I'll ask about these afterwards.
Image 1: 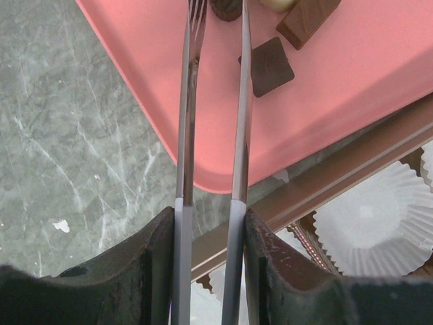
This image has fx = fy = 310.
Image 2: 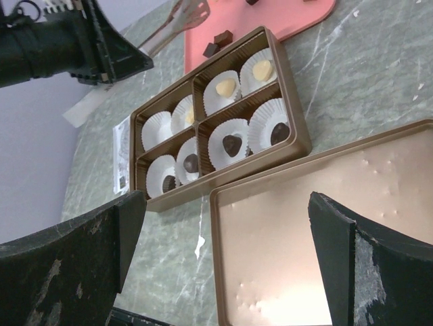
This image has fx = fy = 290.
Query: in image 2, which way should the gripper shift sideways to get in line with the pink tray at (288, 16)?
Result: right
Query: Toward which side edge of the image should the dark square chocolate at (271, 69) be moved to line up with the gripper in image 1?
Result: left
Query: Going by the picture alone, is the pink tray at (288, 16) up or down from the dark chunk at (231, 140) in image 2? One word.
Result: up
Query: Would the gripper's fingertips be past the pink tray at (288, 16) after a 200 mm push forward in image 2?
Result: No.
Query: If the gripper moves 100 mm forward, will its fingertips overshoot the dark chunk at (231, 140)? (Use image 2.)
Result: No.
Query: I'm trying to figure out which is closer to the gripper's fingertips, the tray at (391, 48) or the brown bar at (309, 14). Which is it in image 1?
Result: brown bar
